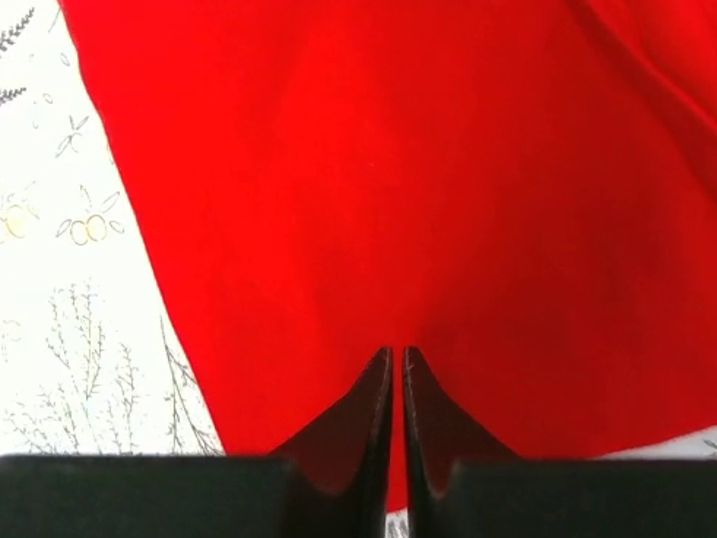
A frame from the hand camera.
What depth does the camera see the red cloth at <444, 148> at? Tell me briefly.
Approximately 16.3 centimetres.

Need depth of the spot at pixel <501, 335> from the camera. Tell me briefly.
Maybe 16.3 centimetres.

Straight-line distance, the spot at pixel <501, 335> to the red cloth at <444, 148>? Tell me briefly.
About 5.6 centimetres apart.

need distance the spot at pixel <400, 246> to the spot at pixel <127, 163>
Tell me briefly.
About 10.2 centimetres, straight-line.

In this picture, how far from the camera is the spot at pixel <127, 163>? Tell me briefly.
20.4 centimetres or so.

Give me the depth of the spot at pixel <497, 364>. Tell me briefly.
16.4 centimetres or so.

From this vantage point, how far off is the spot at pixel <218, 108>? Tell me briefly.
Approximately 18.7 centimetres.

